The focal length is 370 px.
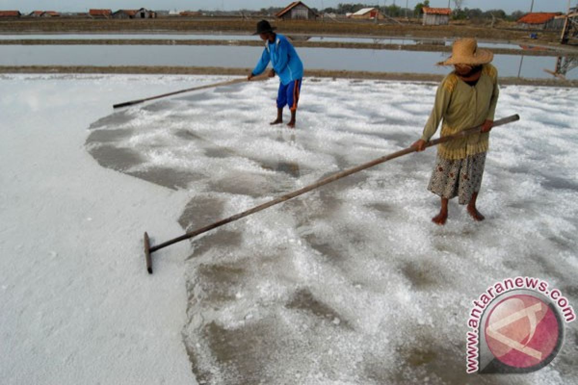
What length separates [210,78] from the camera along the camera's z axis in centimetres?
805

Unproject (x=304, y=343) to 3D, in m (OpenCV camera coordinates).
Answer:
(0.07, 0.70, 1.68)

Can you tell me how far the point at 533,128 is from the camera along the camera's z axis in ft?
15.3

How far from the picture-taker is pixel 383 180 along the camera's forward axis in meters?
3.28

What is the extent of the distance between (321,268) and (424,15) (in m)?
39.4

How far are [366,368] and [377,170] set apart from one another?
224 cm

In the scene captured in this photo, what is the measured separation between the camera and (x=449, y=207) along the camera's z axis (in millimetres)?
2830

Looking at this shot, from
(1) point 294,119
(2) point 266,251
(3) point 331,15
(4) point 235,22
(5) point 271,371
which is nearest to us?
(5) point 271,371

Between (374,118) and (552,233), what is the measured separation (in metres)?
2.99

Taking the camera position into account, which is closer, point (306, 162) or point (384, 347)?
point (384, 347)

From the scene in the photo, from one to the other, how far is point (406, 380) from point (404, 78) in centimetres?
770

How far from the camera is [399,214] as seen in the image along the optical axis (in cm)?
273

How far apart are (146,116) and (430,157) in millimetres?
3791

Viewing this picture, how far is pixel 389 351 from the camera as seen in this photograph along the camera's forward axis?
164cm

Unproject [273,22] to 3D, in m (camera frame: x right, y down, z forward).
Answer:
(-1.30, -14.54, 31.22)

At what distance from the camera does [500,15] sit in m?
52.9

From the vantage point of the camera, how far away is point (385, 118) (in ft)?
16.8

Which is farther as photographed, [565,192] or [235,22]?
[235,22]

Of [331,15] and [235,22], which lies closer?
[235,22]

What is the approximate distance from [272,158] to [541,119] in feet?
13.0

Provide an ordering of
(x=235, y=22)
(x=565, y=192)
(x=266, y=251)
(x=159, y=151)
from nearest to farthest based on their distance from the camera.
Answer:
1. (x=266, y=251)
2. (x=565, y=192)
3. (x=159, y=151)
4. (x=235, y=22)

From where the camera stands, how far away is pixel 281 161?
369 centimetres

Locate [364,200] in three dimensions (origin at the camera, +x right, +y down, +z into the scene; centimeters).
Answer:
(61, 7, 294)
